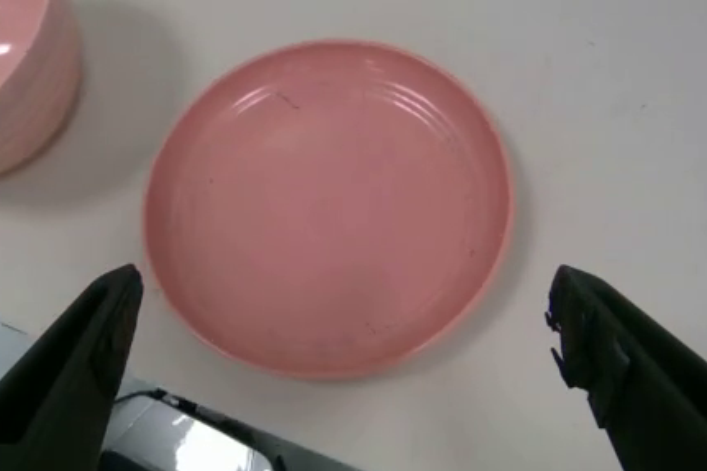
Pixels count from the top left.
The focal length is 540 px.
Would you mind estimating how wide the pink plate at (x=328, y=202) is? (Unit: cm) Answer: 17.2 cm
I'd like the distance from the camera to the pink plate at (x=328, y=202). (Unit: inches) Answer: 10.2 in
